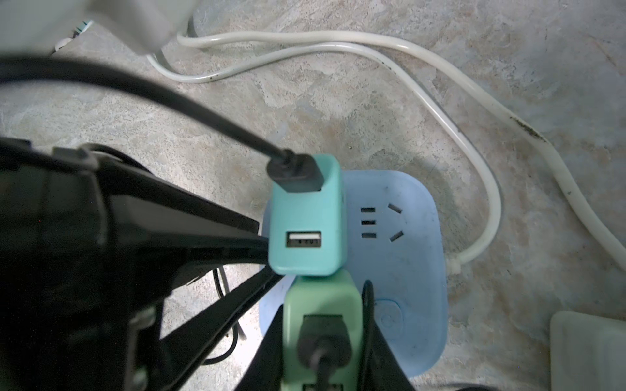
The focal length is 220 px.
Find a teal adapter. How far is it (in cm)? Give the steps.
Pixel: (307, 220)
Endpoints: (270, 215), (345, 215)
Apparent size = 345 - 270 = 75 px
Real size ~ 2.6 cm
Depth = focal length * real size / apparent size = 220 * 2.6 / 75 = 7.6 cm
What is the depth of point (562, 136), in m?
0.139
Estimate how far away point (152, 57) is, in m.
0.201
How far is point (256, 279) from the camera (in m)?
0.105
